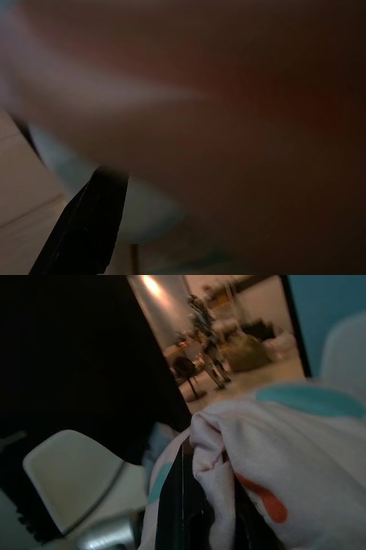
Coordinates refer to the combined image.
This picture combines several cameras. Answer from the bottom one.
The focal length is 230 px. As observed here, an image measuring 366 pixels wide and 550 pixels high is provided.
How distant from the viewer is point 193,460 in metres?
0.077

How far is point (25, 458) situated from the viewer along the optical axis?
87.6cm

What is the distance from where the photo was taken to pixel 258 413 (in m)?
0.090

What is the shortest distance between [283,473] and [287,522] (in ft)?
0.041

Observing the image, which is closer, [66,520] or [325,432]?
[325,432]

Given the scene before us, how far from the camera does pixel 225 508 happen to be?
2.51 inches

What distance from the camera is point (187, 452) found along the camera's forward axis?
0.263 ft

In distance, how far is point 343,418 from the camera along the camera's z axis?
0.101 meters

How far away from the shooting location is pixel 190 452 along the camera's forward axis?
0.265ft

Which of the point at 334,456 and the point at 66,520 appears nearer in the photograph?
the point at 334,456

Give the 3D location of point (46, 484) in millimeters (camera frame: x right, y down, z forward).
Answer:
(-517, 283, 863)

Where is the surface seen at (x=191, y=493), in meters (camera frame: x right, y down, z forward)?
(0.002, 0.024, 0.067)

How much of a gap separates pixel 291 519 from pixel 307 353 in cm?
82.4

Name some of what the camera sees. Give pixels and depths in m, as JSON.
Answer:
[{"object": "pillow", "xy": [211, 447], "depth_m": 0.078}]

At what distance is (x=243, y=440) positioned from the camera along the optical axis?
7.3cm

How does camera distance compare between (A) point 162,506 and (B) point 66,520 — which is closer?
(A) point 162,506
